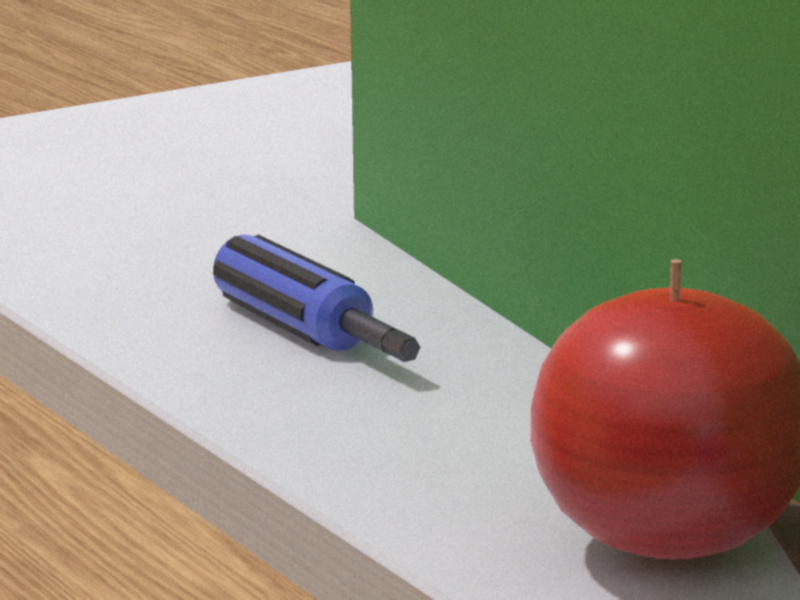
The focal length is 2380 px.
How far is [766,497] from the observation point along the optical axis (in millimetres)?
578

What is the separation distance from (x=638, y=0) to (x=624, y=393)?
0.487ft

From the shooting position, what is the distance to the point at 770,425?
1.879 ft

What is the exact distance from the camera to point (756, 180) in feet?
2.066

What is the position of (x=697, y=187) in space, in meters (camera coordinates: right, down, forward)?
(0.082, -0.031, 0.658)

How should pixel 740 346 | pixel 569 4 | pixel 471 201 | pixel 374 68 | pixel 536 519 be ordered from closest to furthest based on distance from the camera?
pixel 740 346 → pixel 536 519 → pixel 569 4 → pixel 471 201 → pixel 374 68

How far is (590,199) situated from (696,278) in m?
0.061

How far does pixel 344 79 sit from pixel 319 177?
0.524 ft

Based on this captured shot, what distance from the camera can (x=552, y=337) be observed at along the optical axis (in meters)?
0.753

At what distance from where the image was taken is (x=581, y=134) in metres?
0.715

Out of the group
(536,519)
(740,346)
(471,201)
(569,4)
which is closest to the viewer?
(740,346)

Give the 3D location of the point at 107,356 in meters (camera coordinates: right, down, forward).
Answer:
(-0.093, 0.018, 0.753)

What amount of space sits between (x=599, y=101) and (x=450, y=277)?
0.133 metres

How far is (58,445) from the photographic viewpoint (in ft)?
9.159

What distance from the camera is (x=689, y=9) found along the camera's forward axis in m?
0.648

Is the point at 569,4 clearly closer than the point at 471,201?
Yes

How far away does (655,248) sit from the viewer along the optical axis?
68.4 centimetres

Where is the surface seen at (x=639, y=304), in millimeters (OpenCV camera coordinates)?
(59, 1, 590)

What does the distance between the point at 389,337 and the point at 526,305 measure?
0.201 ft

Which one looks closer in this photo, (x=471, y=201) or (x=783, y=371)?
(x=783, y=371)

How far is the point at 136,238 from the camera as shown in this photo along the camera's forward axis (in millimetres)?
868

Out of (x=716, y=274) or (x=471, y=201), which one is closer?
(x=716, y=274)

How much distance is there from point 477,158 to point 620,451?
0.757 feet
